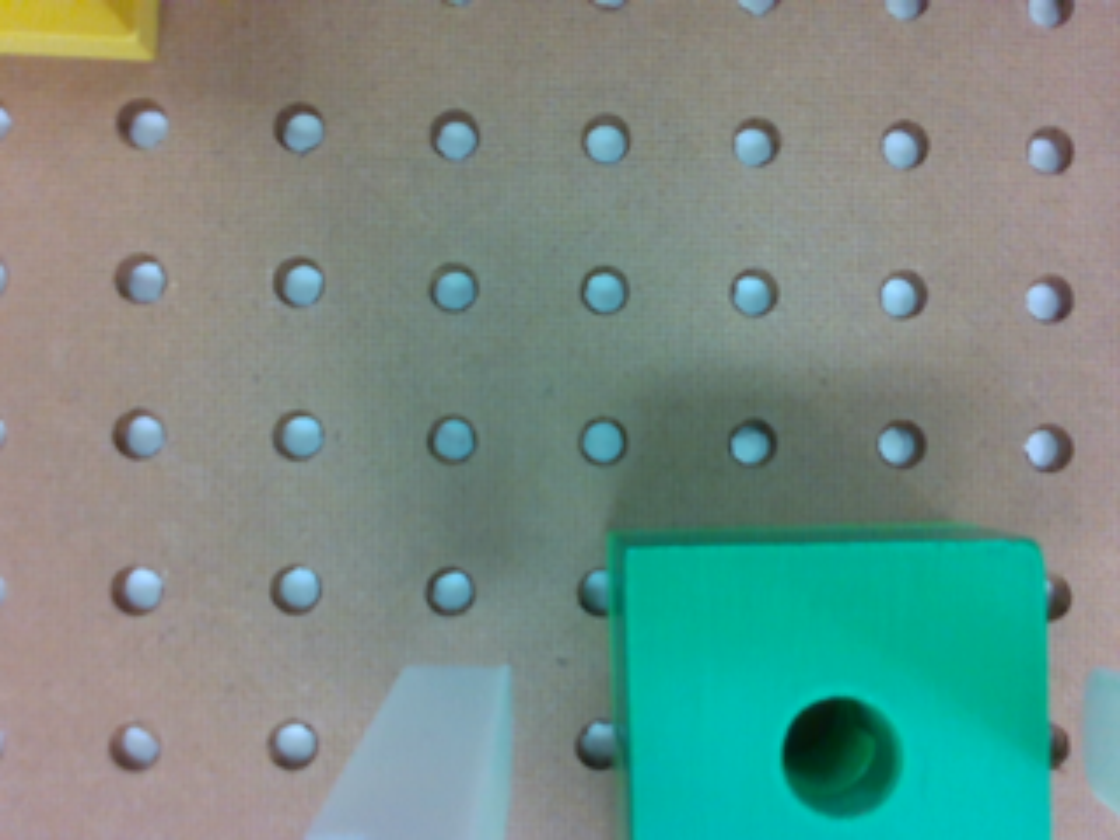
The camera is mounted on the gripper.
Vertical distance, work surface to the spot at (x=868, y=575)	31 millimetres.
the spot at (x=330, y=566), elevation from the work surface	0 millimetres.
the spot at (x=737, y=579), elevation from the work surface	31 millimetres.
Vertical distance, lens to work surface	181 millimetres.
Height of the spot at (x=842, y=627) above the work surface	31 millimetres.
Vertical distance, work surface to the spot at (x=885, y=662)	31 millimetres.
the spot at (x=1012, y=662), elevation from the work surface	31 millimetres.
